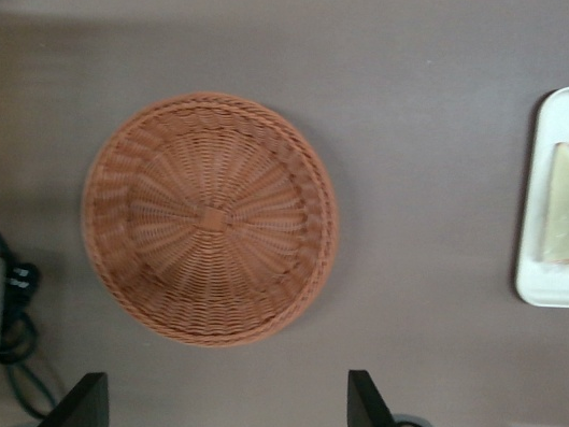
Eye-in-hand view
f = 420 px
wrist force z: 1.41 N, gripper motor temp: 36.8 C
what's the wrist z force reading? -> 1.41 N
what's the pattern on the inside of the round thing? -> It has a woven pattern with strands radiating out from a small square at the center.
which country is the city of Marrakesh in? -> Marrakesh is in Morocco.
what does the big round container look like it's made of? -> It looks like woven wicker or a wicker-style material.
Under 100 centimeters from the camera, the basket located at (210,218)? (yes/no) -> yes
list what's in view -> A round woven basket, a white tray with a pale item on it, a dark cable, and black gripper fingers on a grey surface.
